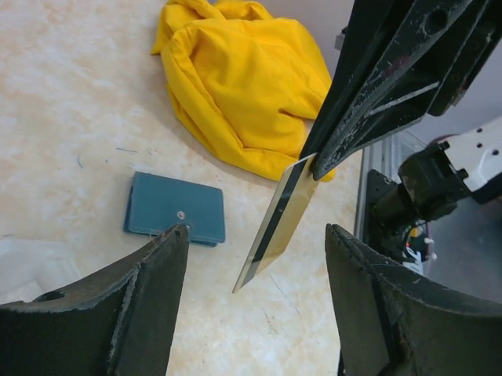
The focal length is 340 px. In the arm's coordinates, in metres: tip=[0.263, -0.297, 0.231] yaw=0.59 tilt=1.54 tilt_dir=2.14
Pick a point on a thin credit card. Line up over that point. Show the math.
Thin credit card: pixel (296, 186)
Where the gripper would land: (160, 344)
Error right in the image ≈ 0.016 m
Error up in the image ≈ 0.022 m
Image right, in the arm's axes = (cos(yaw), sin(yaw)) = (cos(0.59), sin(0.59)) = (0.831, 0.556)
Image up, in the arm's axes = (-sin(yaw), cos(yaw)) = (-0.556, 0.831)
Move = error right · image right + error up · image up = 0.016 · (0.831, 0.556) + 0.022 · (-0.556, 0.831) = (0.001, 0.027) m
Goal = tip + move = (0.263, -0.297) + (0.001, 0.027) = (0.264, -0.270) m
Length of the move = √(0.001² + 0.027²) = 0.027 m
Lined up to begin with (within 0.02 m)? 0.027 ≥ 0.02, so no
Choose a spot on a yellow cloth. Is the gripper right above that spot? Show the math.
Yellow cloth: pixel (248, 77)
Where the gripper would land: (160, 344)
Error right in the image ≈ 0.044 m
Error up in the image ≈ 0.309 m
Image right, in the arm's axes = (cos(yaw), sin(yaw)) = (cos(0.59), sin(0.59)) = (0.831, 0.556)
Image up, in the arm's axes = (-sin(yaw), cos(yaw)) = (-0.556, 0.831)
Move = error right · image right + error up · image up = 0.044 · (0.831, 0.556) + 0.309 · (-0.556, 0.831) = (-0.135, 0.281) m
Goal = tip + move = (0.263, -0.297) + (-0.135, 0.281) = (0.128, -0.016) m
Length of the move = √((-0.135)² + 0.281²) = 0.312 m
Lined up (within 0.02 m)? 0.312 ≥ 0.02, so no
